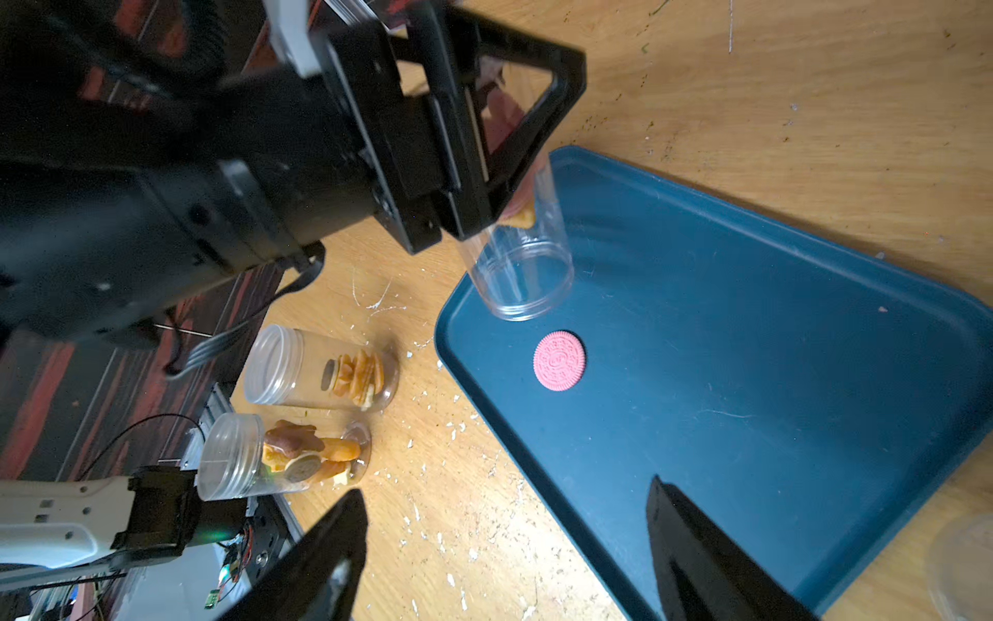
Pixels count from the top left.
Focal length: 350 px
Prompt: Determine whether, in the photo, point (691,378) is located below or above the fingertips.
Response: above

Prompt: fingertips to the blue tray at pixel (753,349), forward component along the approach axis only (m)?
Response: 0.109 metres

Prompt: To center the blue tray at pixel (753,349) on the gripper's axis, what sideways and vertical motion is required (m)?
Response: 0.144 metres right; 0.023 metres down

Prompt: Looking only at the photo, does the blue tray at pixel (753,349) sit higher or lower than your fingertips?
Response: higher

